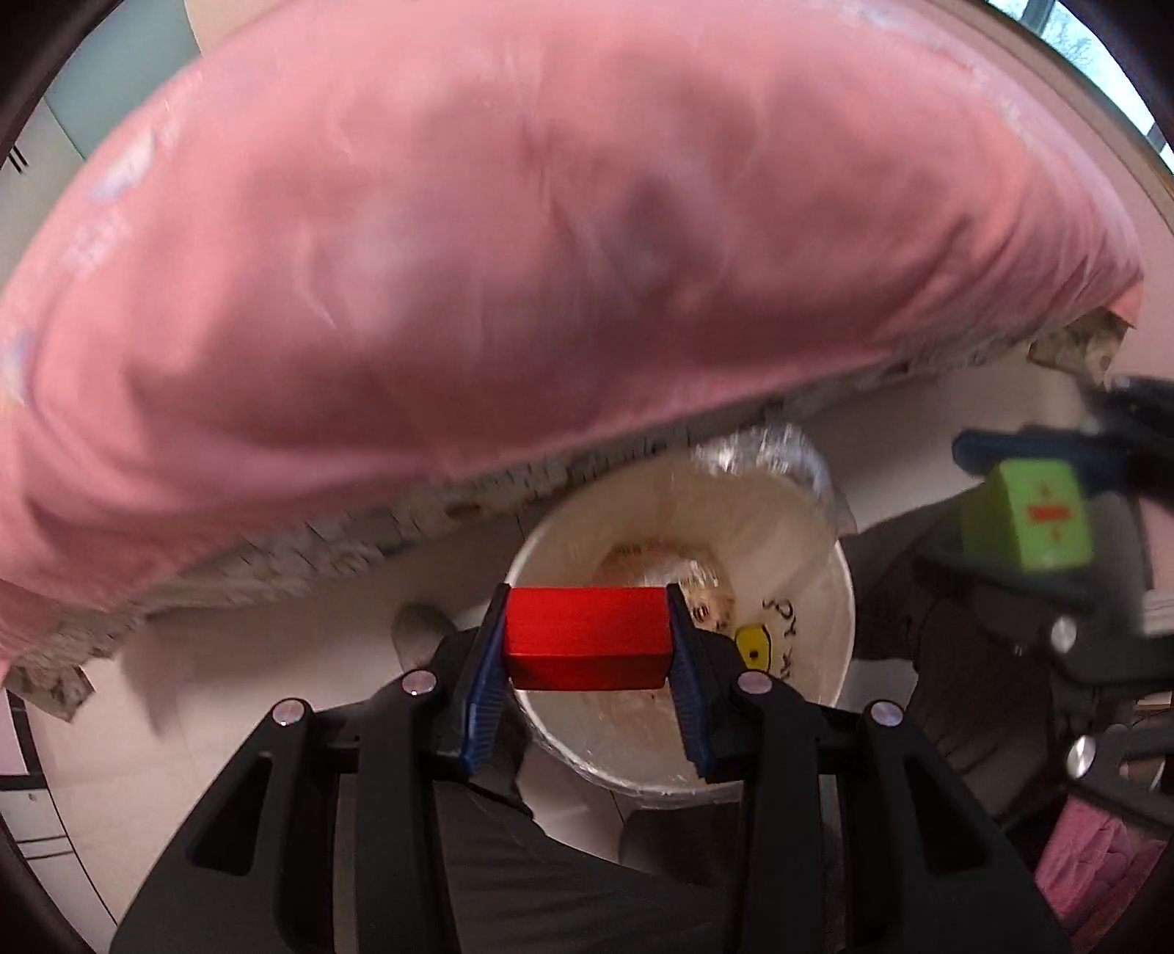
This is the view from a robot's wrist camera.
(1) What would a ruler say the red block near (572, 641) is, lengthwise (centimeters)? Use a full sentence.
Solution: Measured end to end, the red block near (572, 641) is approximately 3.9 centimeters.
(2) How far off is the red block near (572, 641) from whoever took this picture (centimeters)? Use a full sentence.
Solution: The estimated depth of the red block near (572, 641) from the camera is 9.9 centimeters.
